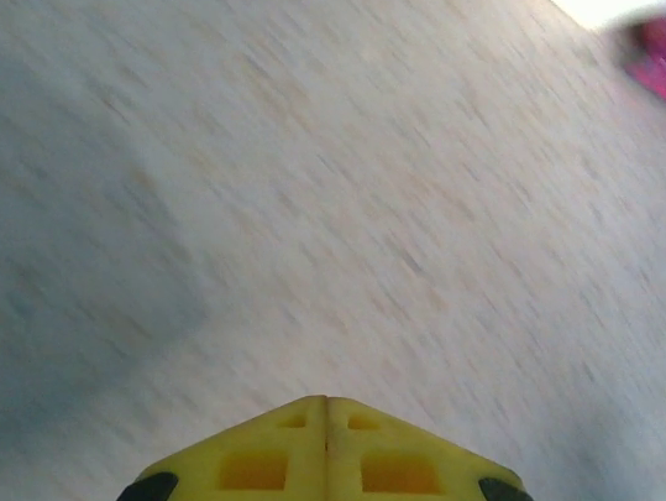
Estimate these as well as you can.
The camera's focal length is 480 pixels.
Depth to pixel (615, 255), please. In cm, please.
21.0
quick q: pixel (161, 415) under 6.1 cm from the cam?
Nope
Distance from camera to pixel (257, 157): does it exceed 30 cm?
Nope
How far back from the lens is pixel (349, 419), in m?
0.081
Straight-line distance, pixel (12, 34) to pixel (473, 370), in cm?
15.5
